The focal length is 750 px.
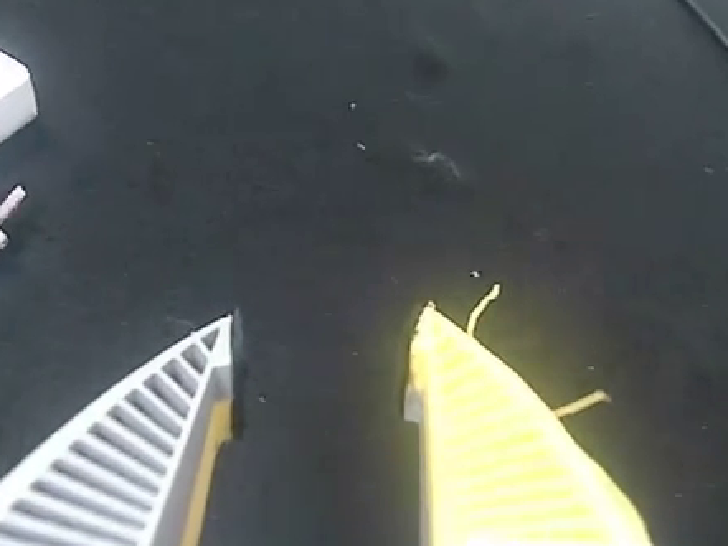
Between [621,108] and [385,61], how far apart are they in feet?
0.322

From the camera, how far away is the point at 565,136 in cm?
29.3

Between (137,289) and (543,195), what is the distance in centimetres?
14.5

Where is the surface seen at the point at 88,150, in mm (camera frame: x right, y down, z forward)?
(-90, -40, 240)

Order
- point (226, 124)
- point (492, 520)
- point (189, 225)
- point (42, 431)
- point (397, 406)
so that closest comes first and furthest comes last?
point (492, 520)
point (42, 431)
point (397, 406)
point (189, 225)
point (226, 124)

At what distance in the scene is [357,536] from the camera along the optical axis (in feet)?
0.609

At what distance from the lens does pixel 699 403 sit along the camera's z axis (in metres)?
0.230

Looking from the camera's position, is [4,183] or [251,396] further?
[4,183]

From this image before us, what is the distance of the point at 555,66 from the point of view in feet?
1.048

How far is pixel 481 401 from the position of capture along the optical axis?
4.33 inches

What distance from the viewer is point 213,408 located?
0.112m

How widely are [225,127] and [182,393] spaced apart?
168mm

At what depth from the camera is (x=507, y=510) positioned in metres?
0.090

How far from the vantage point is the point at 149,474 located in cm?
9.3

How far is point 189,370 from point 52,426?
92mm

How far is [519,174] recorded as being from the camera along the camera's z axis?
27.5 centimetres

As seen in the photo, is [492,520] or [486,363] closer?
[492,520]

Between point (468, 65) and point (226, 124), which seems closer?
point (226, 124)

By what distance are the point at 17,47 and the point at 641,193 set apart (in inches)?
9.19

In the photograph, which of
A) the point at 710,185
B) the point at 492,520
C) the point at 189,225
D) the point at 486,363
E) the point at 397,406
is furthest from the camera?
the point at 710,185

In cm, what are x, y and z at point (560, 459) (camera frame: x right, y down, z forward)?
(2.5, 2.3, 9.8)

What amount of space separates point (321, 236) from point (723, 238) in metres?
0.146

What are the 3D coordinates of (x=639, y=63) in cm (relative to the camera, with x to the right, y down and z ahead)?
(12.0, -9.1, 33.2)
